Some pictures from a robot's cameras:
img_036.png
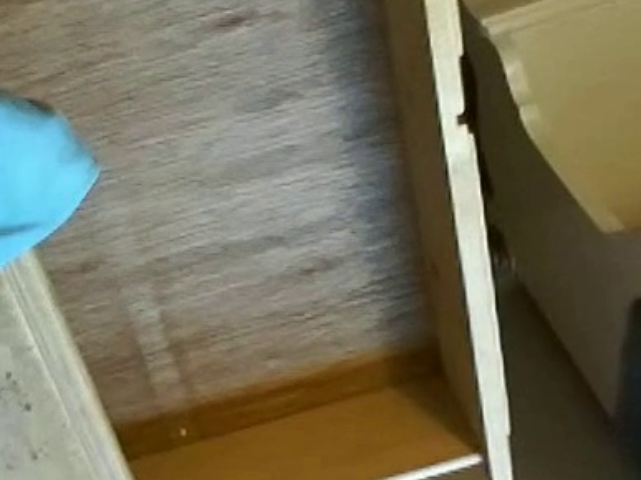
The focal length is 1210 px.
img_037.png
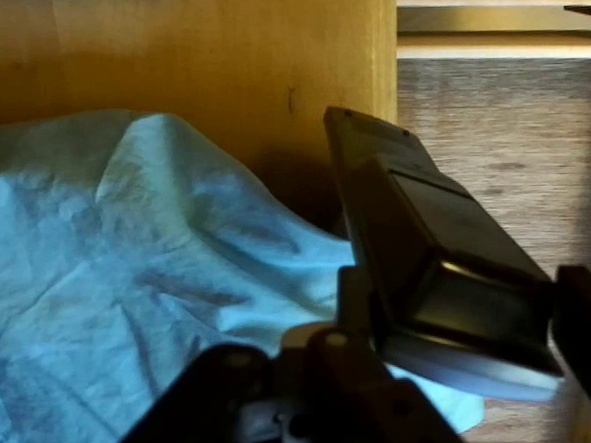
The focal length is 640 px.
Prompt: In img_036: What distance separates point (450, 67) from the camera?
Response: roughly 58.5 cm

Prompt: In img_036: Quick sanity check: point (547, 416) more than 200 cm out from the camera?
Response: no

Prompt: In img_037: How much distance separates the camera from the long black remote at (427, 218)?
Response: roughly 17.1 cm

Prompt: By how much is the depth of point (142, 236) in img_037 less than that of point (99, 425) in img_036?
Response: 26.7 cm

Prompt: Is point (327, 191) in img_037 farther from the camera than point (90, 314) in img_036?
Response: no

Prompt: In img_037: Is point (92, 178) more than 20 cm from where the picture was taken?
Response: yes

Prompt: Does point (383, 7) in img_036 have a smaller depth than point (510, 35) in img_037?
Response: no

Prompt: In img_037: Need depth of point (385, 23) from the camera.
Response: roughly 35.9 cm

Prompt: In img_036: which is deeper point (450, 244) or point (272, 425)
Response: point (272, 425)

